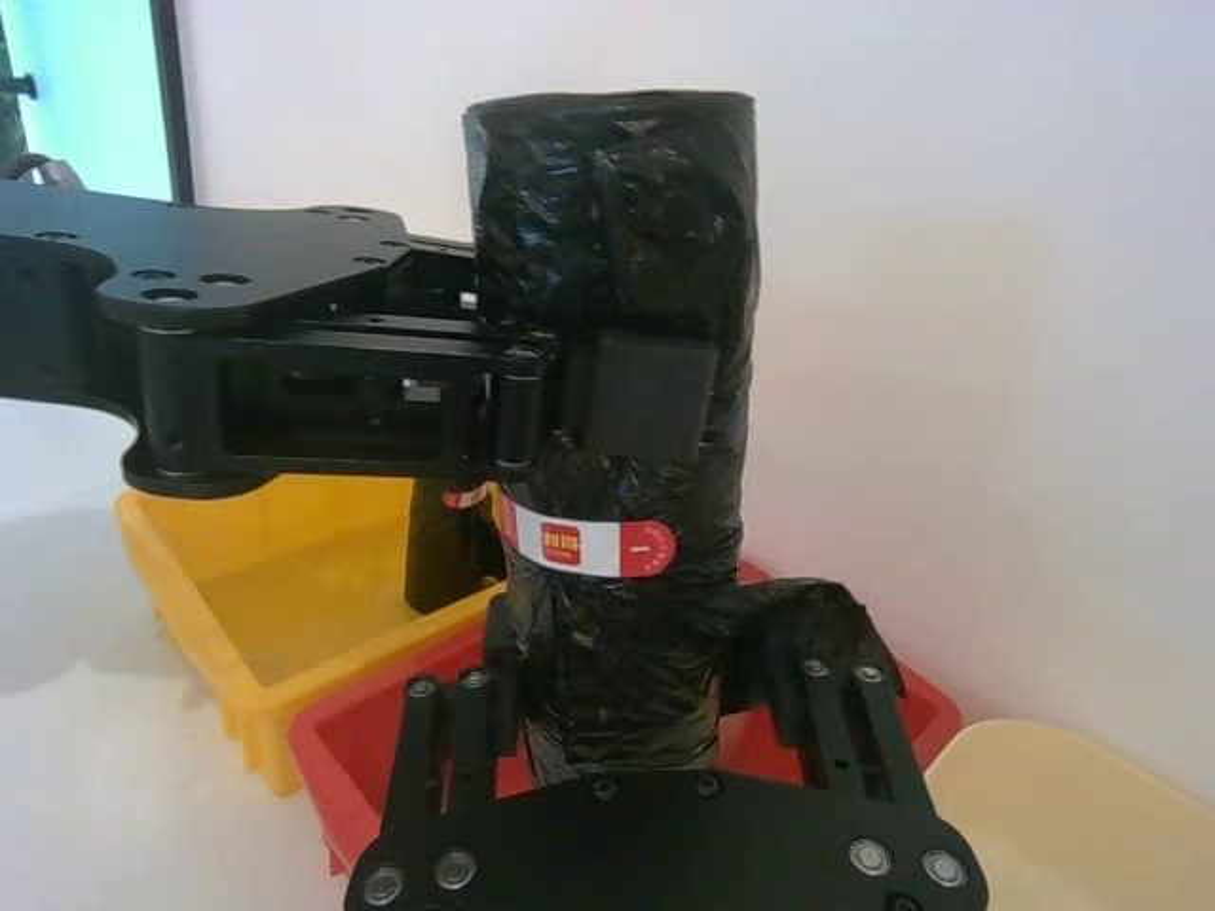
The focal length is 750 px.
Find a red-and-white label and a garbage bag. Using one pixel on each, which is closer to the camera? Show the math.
Red-and-white label: pixel (589, 549), depth: about 13.8 cm
Garbage bag: pixel (614, 200), depth: about 9.9 cm
Comparison: 9.9 < 13.8
Answer: garbage bag
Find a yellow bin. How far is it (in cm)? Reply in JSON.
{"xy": [276, 583], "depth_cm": 43.5}
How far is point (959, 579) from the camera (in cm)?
35.6
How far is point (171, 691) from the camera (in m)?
0.364
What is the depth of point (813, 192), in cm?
34.6
